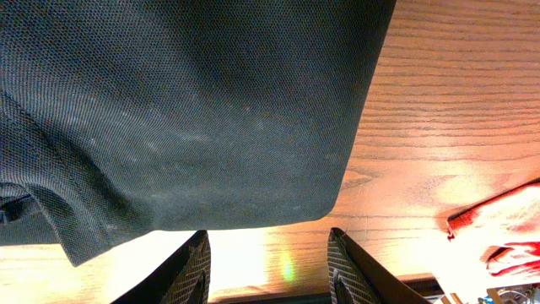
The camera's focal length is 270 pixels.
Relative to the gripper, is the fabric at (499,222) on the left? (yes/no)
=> No.
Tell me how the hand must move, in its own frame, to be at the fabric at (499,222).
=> 22.7 cm right, 10.3 cm down, 14.2 cm forward.
